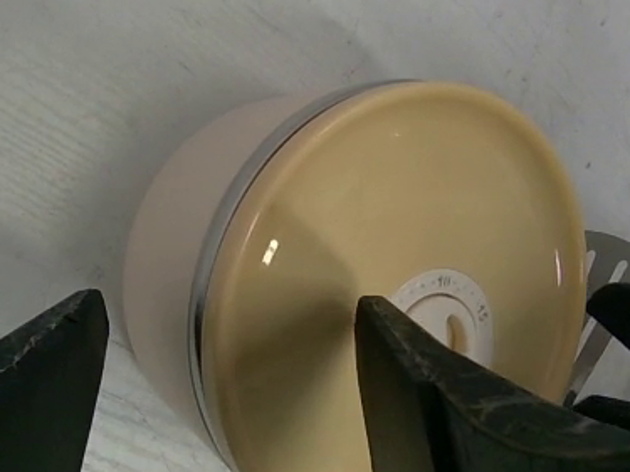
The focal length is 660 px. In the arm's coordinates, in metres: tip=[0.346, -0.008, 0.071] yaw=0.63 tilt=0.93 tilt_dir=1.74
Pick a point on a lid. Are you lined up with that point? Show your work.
Lid: pixel (422, 195)
Where the gripper would land if it went straight down: (227, 308)
Error right in the image ≈ 0.045 m
Error up in the image ≈ 0.026 m
Image right, in the arm's axes = (cos(yaw), sin(yaw)) = (cos(0.63), sin(0.63)) = (0.808, 0.589)
Image up, in the arm's axes = (-sin(yaw), cos(yaw)) = (-0.589, 0.808)
Move = error right * image right + error up * image up = 0.045 * (0.808, 0.589) + 0.026 * (-0.589, 0.808) = (0.021, 0.048) m
Target = tip + move = (0.346, -0.008) + (0.021, 0.048) = (0.367, 0.040) m
Distance to move = sqrt(0.021^2 + 0.048^2) = 0.052 m
Lined up (within 0.02 m)? 0.052 >= 0.02, so no
